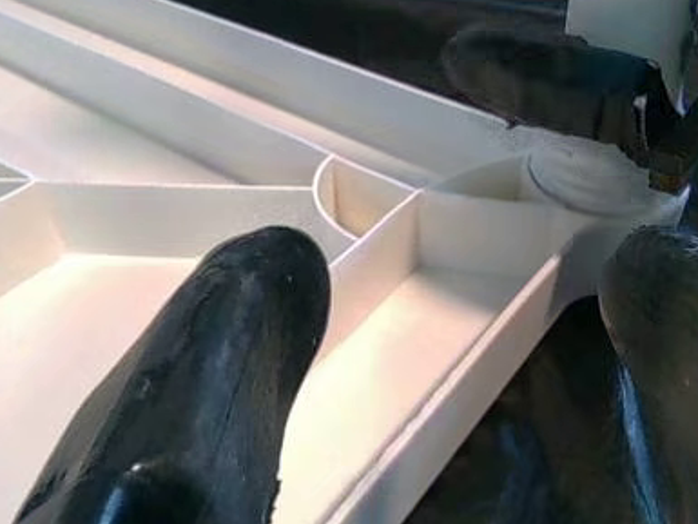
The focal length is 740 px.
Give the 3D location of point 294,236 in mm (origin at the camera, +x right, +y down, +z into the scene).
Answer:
(-7, -3, 96)

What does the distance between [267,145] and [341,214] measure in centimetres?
3.9

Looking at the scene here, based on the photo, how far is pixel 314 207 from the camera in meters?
0.240

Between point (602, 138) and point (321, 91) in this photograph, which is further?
point (321, 91)

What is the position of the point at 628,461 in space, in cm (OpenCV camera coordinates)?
(7.3, 5.2, 19.1)

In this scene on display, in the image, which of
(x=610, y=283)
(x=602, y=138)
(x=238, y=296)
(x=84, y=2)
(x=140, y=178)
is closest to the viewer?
(x=238, y=296)

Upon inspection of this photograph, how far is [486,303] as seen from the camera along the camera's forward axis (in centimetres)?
22.1

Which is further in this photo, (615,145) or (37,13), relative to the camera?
(37,13)

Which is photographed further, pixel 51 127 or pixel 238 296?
pixel 51 127

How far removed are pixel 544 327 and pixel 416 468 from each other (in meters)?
0.064

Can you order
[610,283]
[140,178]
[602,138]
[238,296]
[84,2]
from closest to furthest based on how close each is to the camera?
[238,296] < [610,283] < [602,138] < [140,178] < [84,2]

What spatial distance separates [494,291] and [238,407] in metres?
0.163

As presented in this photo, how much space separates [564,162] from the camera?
0.215 m

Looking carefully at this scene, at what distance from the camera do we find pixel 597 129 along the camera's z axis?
0.624 feet

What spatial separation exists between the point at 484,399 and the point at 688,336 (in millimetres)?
123

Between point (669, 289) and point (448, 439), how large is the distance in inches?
4.48

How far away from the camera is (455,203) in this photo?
0.223 m

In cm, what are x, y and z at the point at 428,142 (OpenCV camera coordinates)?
(2.9, -4.3, 26.4)

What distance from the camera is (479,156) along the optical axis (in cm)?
25.4

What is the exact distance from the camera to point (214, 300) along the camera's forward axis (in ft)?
0.253

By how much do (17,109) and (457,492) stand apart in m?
0.249

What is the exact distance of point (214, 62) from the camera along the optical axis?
0.319 meters

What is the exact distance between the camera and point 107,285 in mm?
235
